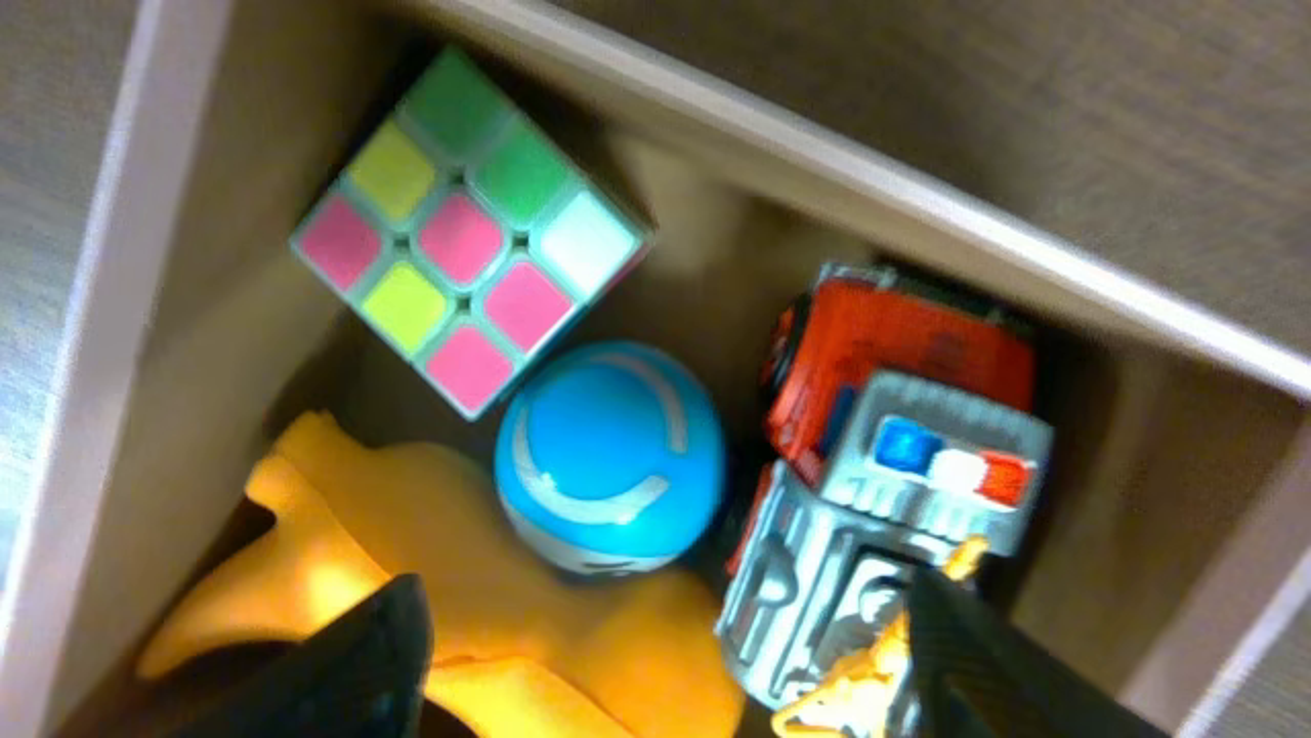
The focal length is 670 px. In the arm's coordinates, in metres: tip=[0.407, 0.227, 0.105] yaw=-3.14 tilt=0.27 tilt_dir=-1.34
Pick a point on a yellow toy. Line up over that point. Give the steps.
Yellow toy: pixel (566, 659)
Where the gripper would land: (665, 480)
Offset right in the picture ≈ -0.023 m
Offset up in the picture ≈ -0.044 m
Picture right, in the arm's axes = (cos(yaw), sin(yaw)) = (cos(-3.14), sin(-3.14)) = (-1.000, -0.002)
Picture up, in the arm's axes = (-sin(yaw), cos(yaw)) = (0.002, -1.000)
Move = offset right * picture right + offset up * picture up = -0.023 * (-1.000, -0.002) + (-0.044) * (0.002, -1.000) = (0.023, 0.044) m
Goal = tip + move = (0.407, 0.227) + (0.023, 0.044) = (0.430, 0.271) m
Length of the move = sqrt(0.023^2 + 0.044^2) = 0.050 m
Lined up to begin with (within 0.02 m)? 0.050 >= 0.02, so no
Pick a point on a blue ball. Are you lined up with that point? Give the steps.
Blue ball: pixel (611, 437)
Where the gripper would land: (665, 480)
Offset right in the picture ≈ -0.012 m
Offset up in the picture ≈ 0.010 m
Picture right, in the arm's axes = (cos(yaw), sin(yaw)) = (cos(-3.14), sin(-3.14)) = (-1.000, -0.002)
Picture up, in the arm's axes = (-sin(yaw), cos(yaw)) = (0.002, -1.000)
Move = offset right * picture right + offset up * picture up = -0.012 * (-1.000, -0.002) + 0.010 * (0.002, -1.000) = (0.012, -0.010) m
Goal = tip + move = (0.407, 0.227) + (0.012, -0.010) = (0.419, 0.217) m
Length of the move = sqrt(0.012^2 + (-0.010)^2) = 0.016 m
Lined up (within 0.02 m)? 0.016 < 0.02, so yes
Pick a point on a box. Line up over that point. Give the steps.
Box: pixel (1158, 593)
Where the gripper would land: (665, 480)
Offset right in the picture ≈ 0.087 m
Offset up in the picture ≈ -0.006 m
Picture right, in the arm's axes = (cos(yaw), sin(yaw)) = (cos(-3.14), sin(-3.14)) = (-1.000, -0.002)
Picture up, in the arm's axes = (-sin(yaw), cos(yaw)) = (0.002, -1.000)
Move = offset right * picture right + offset up * picture up = 0.087 * (-1.000, -0.002) + (-0.006) * (0.002, -1.000) = (-0.087, 0.006) m
Goal = tip + move = (0.407, 0.227) + (-0.087, 0.006) = (0.320, 0.233) m
Length of the move = sqrt((-0.087)^2 + 0.006^2) = 0.087 m
Lined up to begin with (within 0.02 m)? 0.087 >= 0.02, so no
